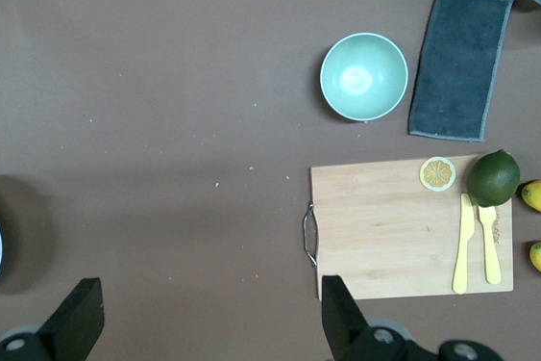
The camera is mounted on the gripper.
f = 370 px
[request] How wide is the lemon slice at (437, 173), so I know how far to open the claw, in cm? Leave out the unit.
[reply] 5.6
